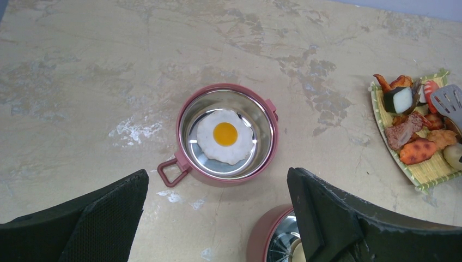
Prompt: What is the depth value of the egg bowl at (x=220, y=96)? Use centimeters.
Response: 35.8 centimeters

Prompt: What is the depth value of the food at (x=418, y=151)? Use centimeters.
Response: 41.3 centimeters

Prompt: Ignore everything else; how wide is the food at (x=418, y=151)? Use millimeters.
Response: 37 millimeters

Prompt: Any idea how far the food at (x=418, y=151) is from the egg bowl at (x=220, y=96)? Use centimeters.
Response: 36.4 centimeters

